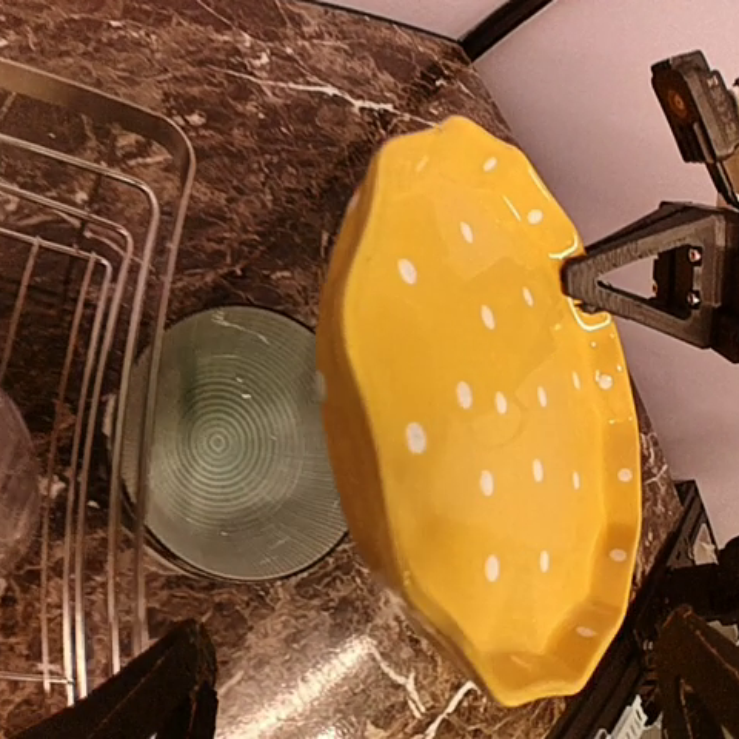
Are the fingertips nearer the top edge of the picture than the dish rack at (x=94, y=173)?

No.

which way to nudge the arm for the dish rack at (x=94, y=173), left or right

Left.

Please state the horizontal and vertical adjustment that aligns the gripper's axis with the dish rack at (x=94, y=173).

Left: 19.7 cm; up: 9.0 cm.

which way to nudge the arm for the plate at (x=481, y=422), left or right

Right.

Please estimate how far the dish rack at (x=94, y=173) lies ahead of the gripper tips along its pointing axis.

21.4 cm.

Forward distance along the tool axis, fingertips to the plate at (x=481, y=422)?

7.4 cm.

